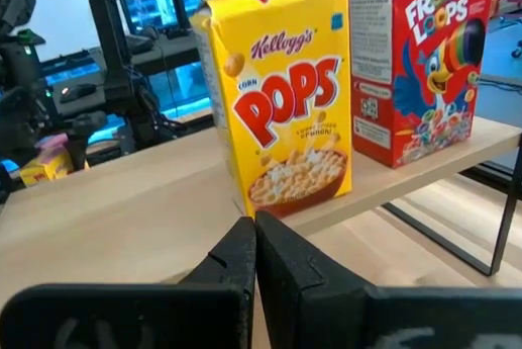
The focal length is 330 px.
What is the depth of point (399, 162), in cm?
22.9
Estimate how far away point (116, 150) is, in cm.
73.2
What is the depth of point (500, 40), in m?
3.474
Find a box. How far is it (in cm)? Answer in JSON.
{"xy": [272, 30], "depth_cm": 15.8}
